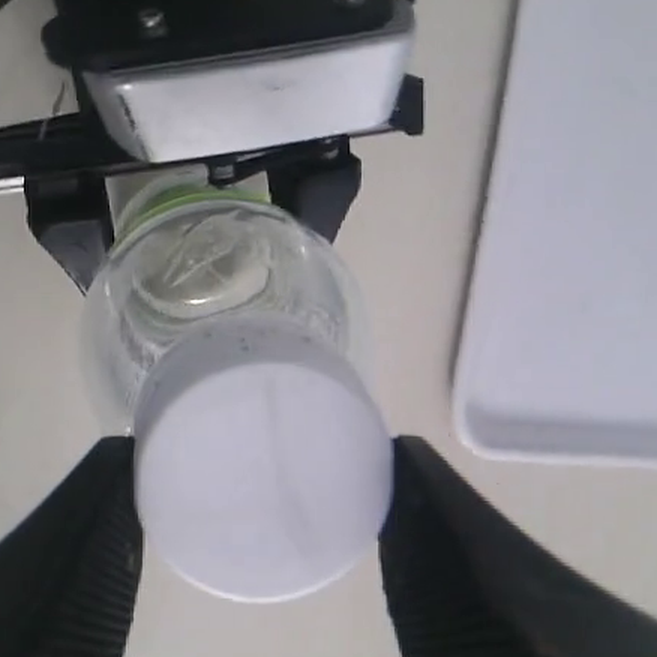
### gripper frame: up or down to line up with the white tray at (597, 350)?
down

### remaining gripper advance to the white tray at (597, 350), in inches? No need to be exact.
11 inches

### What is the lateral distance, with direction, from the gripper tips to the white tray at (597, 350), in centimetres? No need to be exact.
19 centimetres to the right

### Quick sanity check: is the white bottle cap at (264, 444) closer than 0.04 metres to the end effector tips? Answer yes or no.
yes

